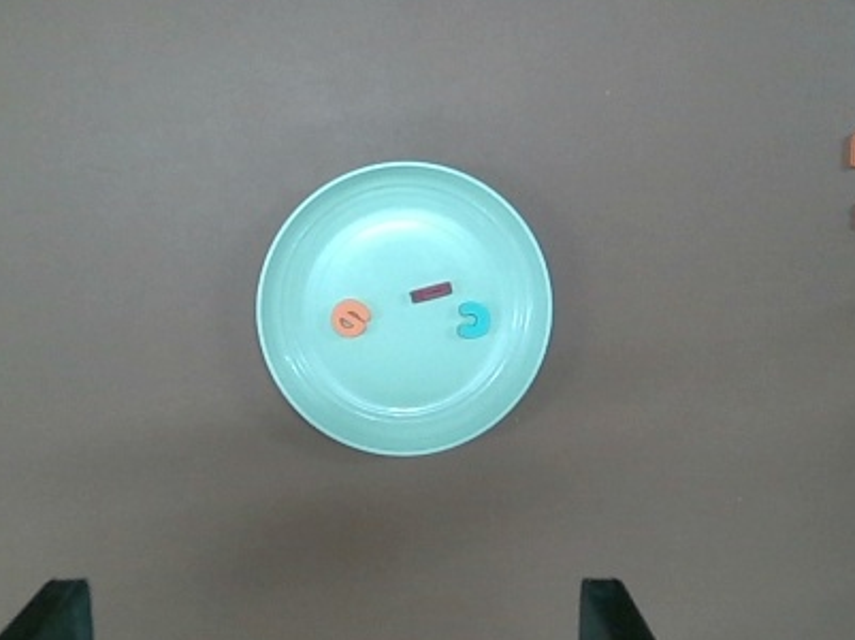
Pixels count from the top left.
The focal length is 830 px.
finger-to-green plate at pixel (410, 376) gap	41.2 centimetres
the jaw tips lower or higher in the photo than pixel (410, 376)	lower
